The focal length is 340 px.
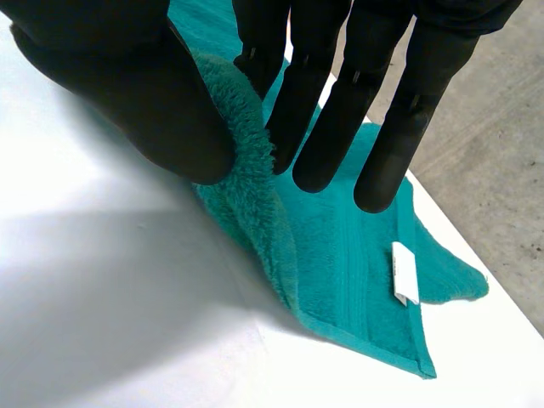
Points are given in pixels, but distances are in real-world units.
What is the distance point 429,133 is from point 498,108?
11.3cm

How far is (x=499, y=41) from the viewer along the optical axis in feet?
1.82

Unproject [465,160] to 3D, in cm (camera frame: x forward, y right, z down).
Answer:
(58.8, 34.7, -7.3)

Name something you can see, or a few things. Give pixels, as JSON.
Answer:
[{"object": "teal towel", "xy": [246, 170]}, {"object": "label", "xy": [405, 272]}]

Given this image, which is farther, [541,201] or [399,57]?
[399,57]

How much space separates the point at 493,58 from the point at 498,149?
0.506ft

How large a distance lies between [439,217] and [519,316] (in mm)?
186

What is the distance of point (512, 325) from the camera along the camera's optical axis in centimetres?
45.1

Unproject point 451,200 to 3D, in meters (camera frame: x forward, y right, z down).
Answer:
(0.602, 0.331, -0.002)

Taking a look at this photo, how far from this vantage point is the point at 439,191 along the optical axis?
0.62 m

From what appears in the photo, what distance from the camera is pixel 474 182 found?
1.898ft

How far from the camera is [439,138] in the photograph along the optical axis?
0.62 meters

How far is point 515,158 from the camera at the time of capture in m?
0.54

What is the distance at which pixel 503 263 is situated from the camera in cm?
55.1

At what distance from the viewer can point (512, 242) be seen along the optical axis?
544 millimetres

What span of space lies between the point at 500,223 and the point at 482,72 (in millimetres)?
260
